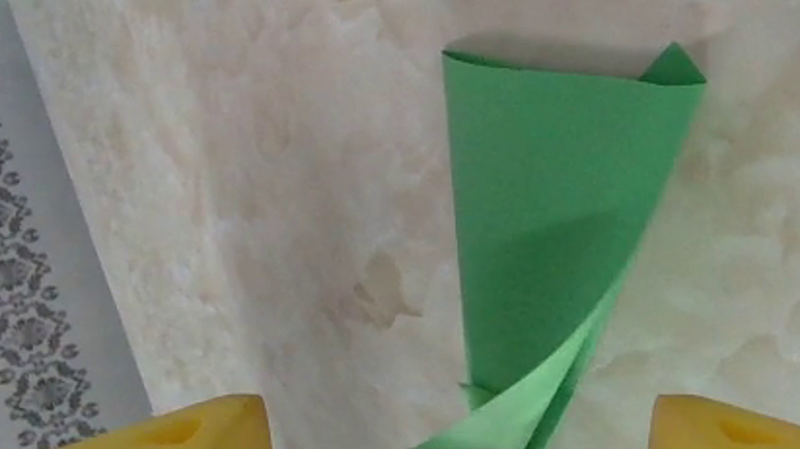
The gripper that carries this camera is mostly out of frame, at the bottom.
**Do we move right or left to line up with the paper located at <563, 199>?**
right

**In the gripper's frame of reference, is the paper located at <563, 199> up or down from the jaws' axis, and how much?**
0.9 inches down

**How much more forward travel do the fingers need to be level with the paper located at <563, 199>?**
approximately 3.9 inches

